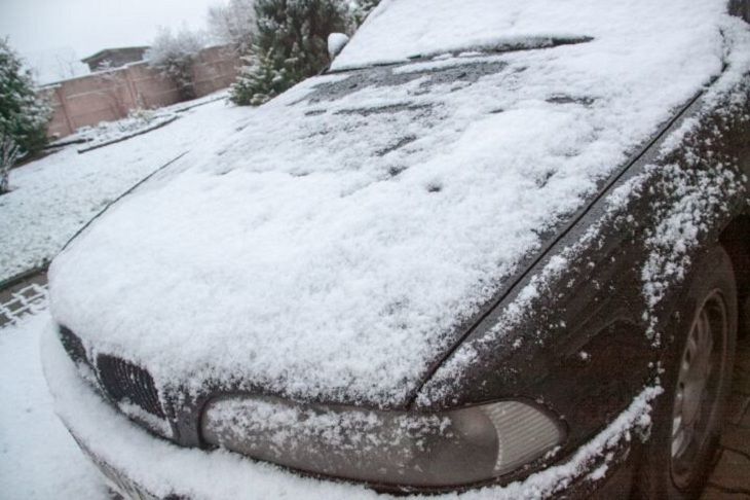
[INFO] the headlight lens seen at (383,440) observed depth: 1050 millimeters.
